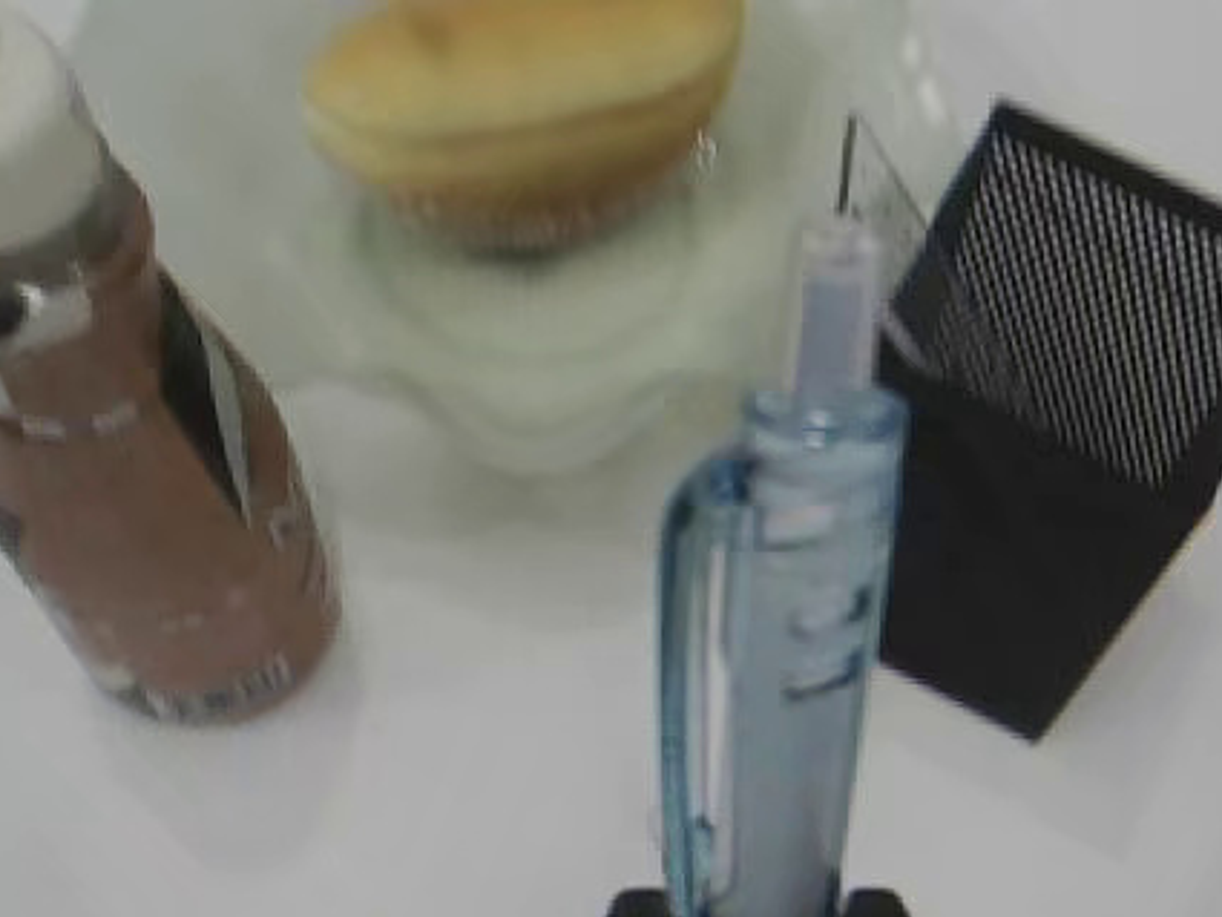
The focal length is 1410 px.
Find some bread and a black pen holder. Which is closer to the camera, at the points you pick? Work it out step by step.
Bread: at (516, 122), depth ≈ 35.4 cm
Black pen holder: at (1091, 314), depth ≈ 30.7 cm
Comparison: 30.7 < 35.4
Answer: black pen holder
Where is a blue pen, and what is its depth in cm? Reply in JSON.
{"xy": [786, 518], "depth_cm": 9.2}
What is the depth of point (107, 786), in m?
0.325
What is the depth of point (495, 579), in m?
0.357
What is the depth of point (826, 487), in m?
0.091
